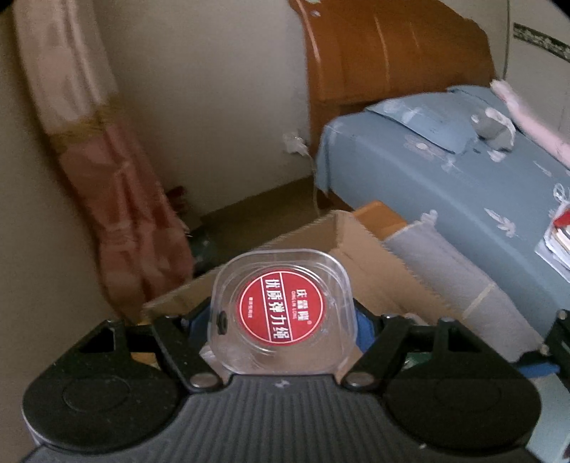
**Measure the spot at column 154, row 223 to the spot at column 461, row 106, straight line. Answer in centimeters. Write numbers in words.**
one hundred thirty-one centimetres

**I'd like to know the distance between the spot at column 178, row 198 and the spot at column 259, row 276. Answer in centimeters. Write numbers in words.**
ninety-seven centimetres

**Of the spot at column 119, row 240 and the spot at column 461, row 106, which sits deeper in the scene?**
the spot at column 461, row 106

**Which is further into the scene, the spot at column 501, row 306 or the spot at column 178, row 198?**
the spot at column 178, row 198

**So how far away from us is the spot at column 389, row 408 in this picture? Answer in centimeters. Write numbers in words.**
five centimetres

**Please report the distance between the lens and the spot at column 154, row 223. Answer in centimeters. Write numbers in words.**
seventy-two centimetres

